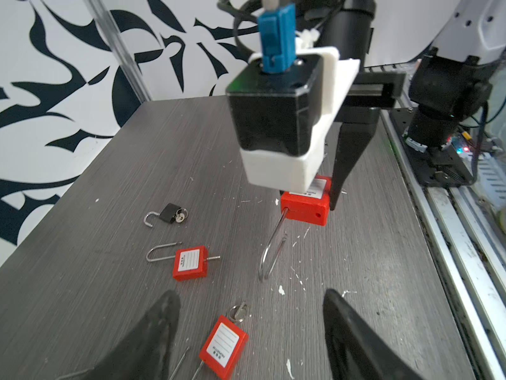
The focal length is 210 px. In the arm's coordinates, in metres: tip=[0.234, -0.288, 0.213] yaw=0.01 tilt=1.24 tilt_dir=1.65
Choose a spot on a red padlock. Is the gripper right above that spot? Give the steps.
Red padlock: pixel (225, 345)
Going straight down, the gripper lands at: (285, 361)
Error right in the image: about -0.064 m
Error up in the image: about 0.014 m
Image right, in the arm's axes = (cos(yaw), sin(yaw)) = (cos(0.01), sin(0.01)) = (1.000, 0.010)
Image up, in the arm's axes = (-sin(yaw), cos(yaw)) = (-0.010, 1.000)
Move = error right * image right + error up * image up = -0.064 * (1.000, 0.010) + 0.014 * (-0.010, 1.000) = (-0.064, 0.013) m
New position = tip + move = (0.234, -0.288) + (-0.064, 0.013) = (0.170, -0.275) m
Length of the move = sqrt((-0.064)^2 + 0.013^2) = 0.065 m
Lined up (within 0.02 m)? 0.065 >= 0.02, so no
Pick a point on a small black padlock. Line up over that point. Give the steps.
Small black padlock: pixel (174, 212)
Going straight down, the gripper lands at: (285, 361)
Error right in the image: about -0.173 m
Error up in the image: about 0.205 m
Image right, in the arm's axes = (cos(yaw), sin(yaw)) = (cos(0.01), sin(0.01)) = (1.000, 0.010)
Image up, in the arm's axes = (-sin(yaw), cos(yaw)) = (-0.010, 1.000)
Move = error right * image right + error up * image up = -0.173 * (1.000, 0.010) + 0.205 * (-0.010, 1.000) = (-0.175, 0.203) m
New position = tip + move = (0.234, -0.288) + (-0.175, 0.203) = (0.059, -0.085) m
Length of the move = sqrt((-0.175)^2 + 0.203^2) = 0.268 m
Lined up before the move (within 0.02 m)? 0.268 >= 0.02, so no
